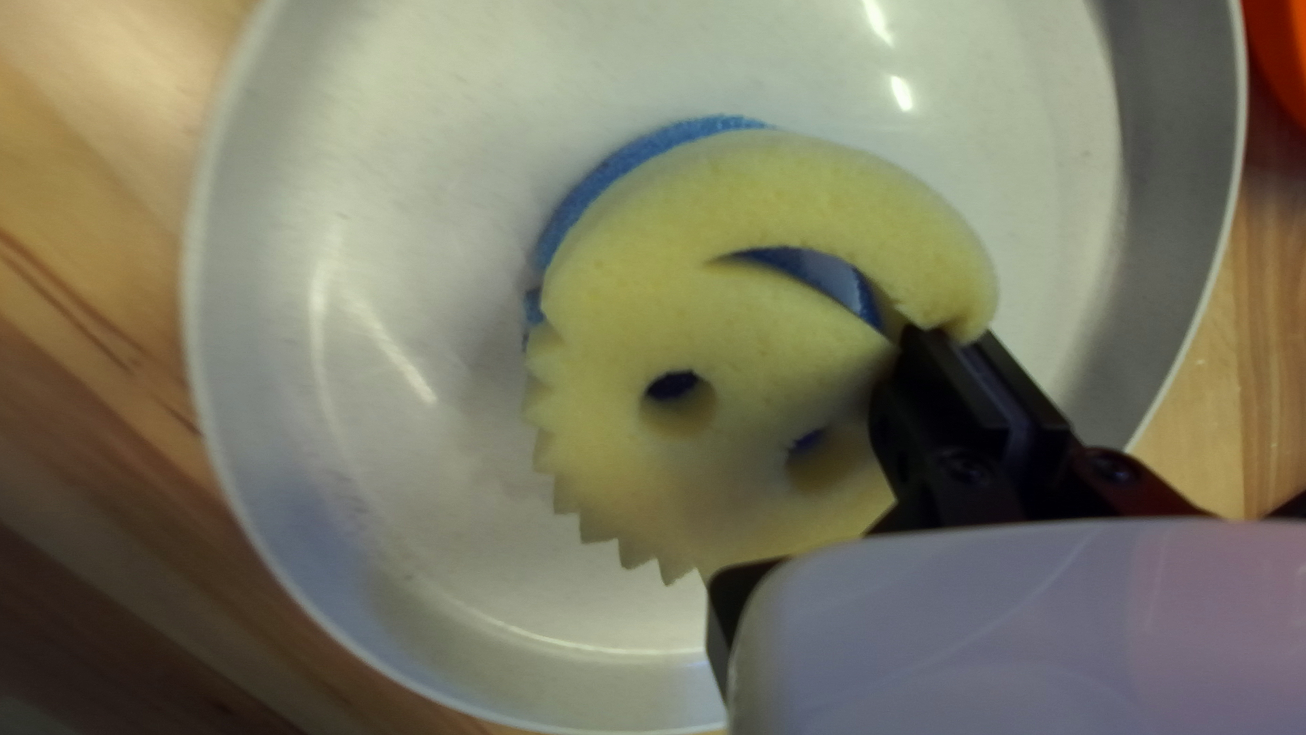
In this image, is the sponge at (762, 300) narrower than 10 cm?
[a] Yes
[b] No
[a] Yes
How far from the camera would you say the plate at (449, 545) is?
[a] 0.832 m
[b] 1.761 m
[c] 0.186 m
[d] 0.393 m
[c] 0.186 m
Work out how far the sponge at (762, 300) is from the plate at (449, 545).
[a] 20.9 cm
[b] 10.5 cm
[b] 10.5 cm
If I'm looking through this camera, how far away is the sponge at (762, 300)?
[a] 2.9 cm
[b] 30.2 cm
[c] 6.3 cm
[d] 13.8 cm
[d] 13.8 cm
